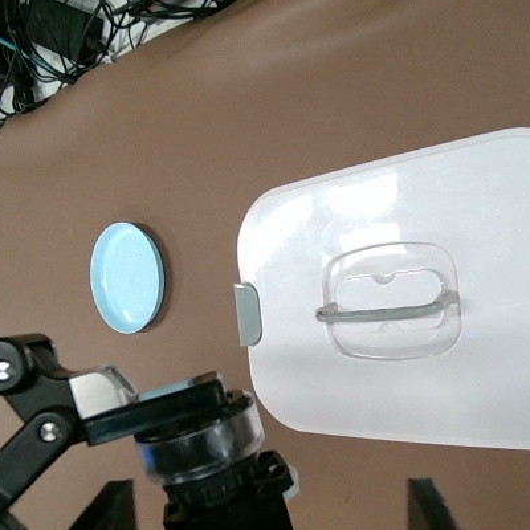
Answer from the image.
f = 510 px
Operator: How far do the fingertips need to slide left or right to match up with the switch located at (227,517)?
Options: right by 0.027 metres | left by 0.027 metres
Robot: left by 0.027 metres
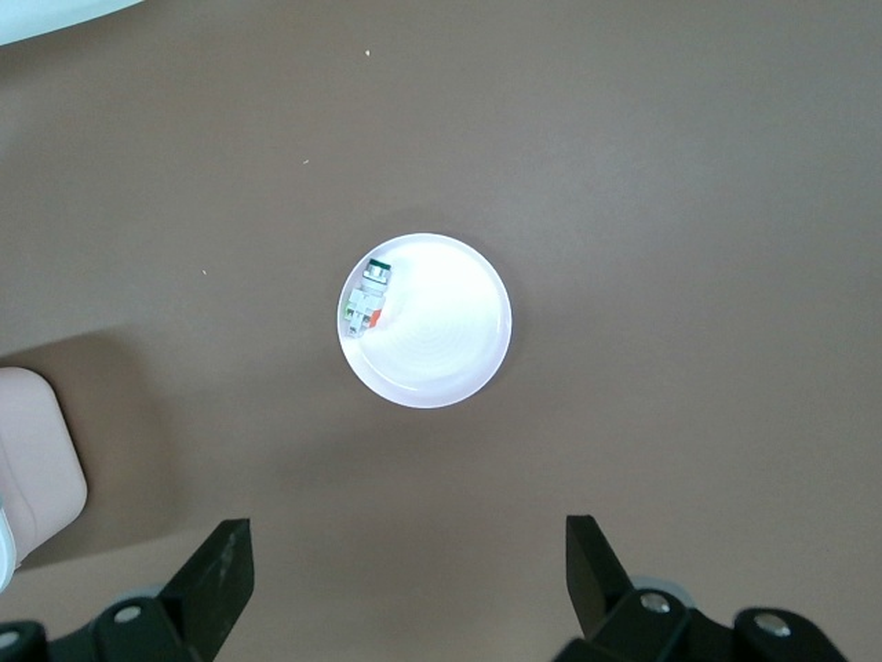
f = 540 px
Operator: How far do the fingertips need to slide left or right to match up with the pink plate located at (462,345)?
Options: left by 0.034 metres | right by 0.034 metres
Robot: right by 0.034 metres
